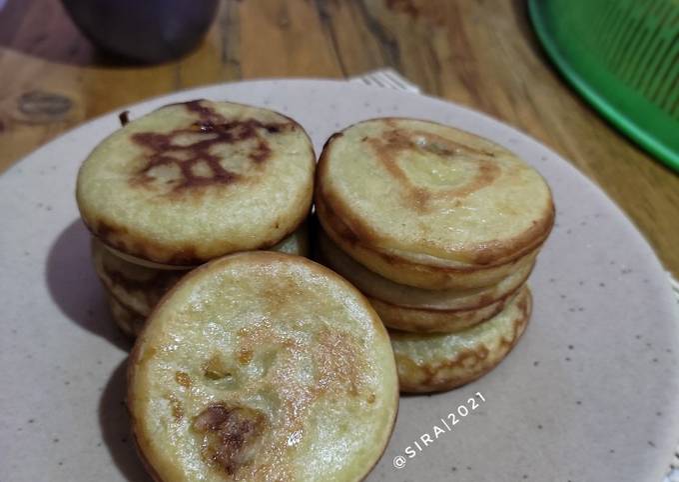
For this image, is the round pancake @ <429, 202> less than 17in away from the camera? Answer yes or no.
Yes
Say the depth of the spot at pixel <344, 301>. Measure in inches.
Around 10.7in
At what distance from the camera does the spot at pixel <296, 177> appear (inches)?
Around 11.5in
depth from camera for the spot at pixel <203, 188>
Measure in inches.
Around 11.1in
